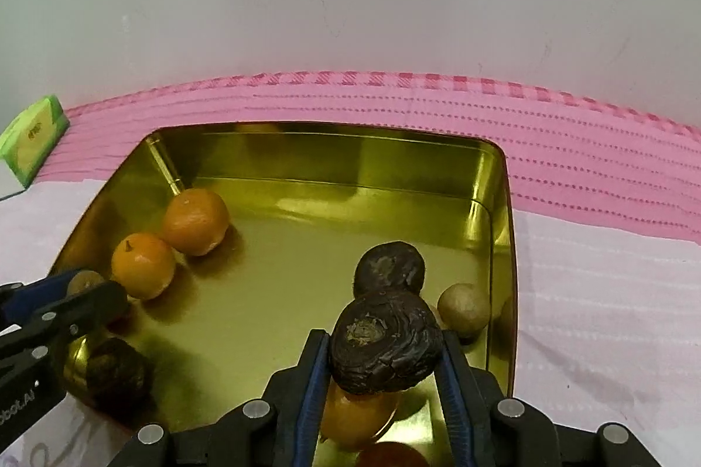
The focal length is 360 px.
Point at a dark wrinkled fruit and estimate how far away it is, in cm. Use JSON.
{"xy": [385, 335], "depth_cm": 10.6}
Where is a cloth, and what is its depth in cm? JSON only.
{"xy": [672, 314], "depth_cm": 16.4}
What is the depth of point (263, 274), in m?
0.196
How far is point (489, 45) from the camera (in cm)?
27.6
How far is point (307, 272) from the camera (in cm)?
19.6
